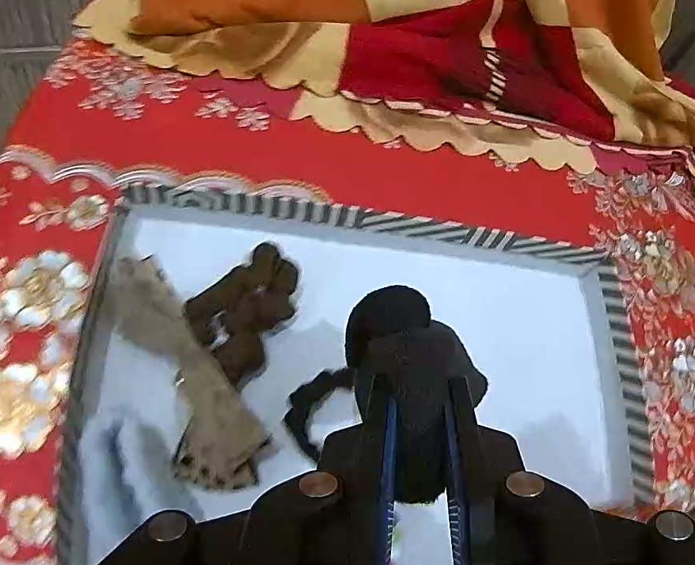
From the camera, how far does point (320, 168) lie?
1.142 feet

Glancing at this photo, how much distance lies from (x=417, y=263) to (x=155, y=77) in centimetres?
26.7

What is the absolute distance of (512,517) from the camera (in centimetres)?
7.1

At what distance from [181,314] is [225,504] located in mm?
102

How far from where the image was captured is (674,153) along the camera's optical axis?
1.433 ft

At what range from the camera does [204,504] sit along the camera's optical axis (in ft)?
0.760

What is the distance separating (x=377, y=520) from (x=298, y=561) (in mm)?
17

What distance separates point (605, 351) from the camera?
0.303 meters

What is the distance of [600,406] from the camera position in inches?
11.61

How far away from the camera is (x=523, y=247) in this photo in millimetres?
312

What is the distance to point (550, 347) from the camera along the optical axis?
310 mm

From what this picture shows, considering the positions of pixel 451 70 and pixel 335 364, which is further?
pixel 451 70

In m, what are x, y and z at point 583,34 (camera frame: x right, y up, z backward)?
(0.217, 0.239, -0.381)

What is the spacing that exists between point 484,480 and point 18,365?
0.916 feet

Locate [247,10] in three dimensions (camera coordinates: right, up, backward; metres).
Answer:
(-0.094, 0.234, -0.372)

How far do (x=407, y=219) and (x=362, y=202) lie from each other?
0.056 metres

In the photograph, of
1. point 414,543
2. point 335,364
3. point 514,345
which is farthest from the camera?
point 514,345

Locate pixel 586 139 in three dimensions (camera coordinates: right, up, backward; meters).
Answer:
(0.231, 0.141, -0.421)

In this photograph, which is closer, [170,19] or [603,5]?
[170,19]

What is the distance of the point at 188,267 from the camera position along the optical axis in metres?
0.291

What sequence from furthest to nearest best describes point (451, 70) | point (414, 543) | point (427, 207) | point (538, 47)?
1. point (538, 47)
2. point (451, 70)
3. point (427, 207)
4. point (414, 543)

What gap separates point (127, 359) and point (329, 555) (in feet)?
0.745
